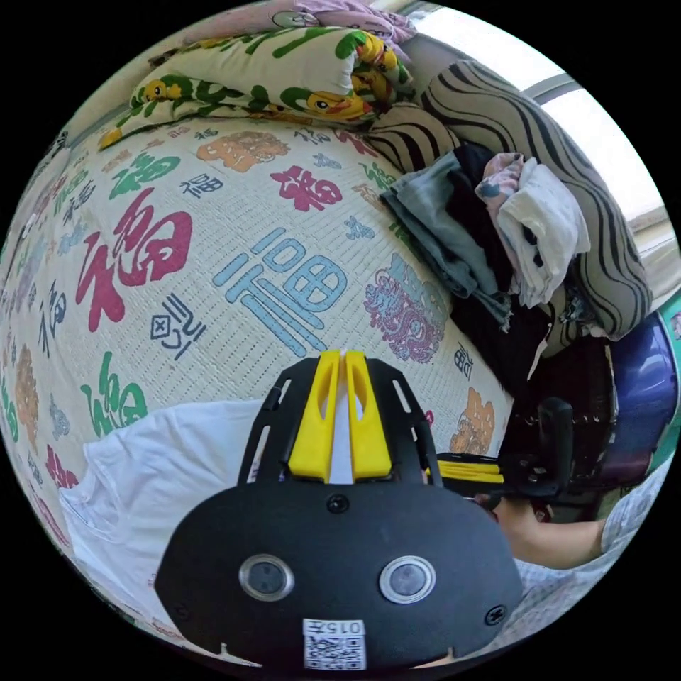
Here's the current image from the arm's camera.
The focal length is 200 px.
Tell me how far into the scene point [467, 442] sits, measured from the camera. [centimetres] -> Around 31.4 centimetres
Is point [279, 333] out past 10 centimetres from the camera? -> Yep
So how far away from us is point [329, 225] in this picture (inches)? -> Around 10.7 inches
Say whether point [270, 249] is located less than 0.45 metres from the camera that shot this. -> Yep
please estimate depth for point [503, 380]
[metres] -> Around 0.400 metres
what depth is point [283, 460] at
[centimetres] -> Around 6.2 centimetres
